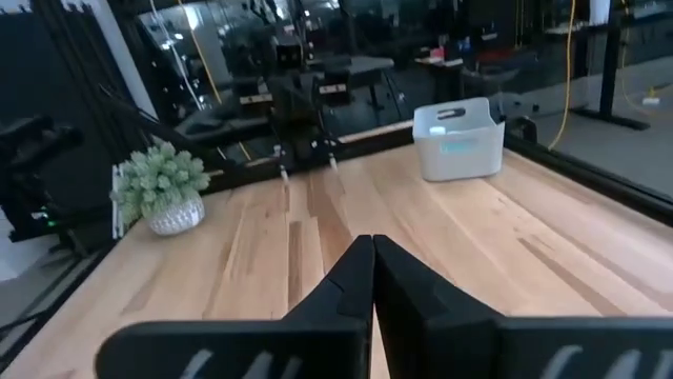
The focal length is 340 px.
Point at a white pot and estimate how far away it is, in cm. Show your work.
Pixel: (181, 217)
Opposite edges: (172, 205), (182, 231)
Apparent span = √((182 − 172)² + (231 − 205)²) = 28 px
Physical span ≈ 4.8 cm
Distance from the camera = focal length × physical span / apparent span = 340 × 4.8 / 28 = 58.3 cm
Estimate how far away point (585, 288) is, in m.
0.307
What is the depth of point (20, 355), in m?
0.382
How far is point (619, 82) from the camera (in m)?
3.249
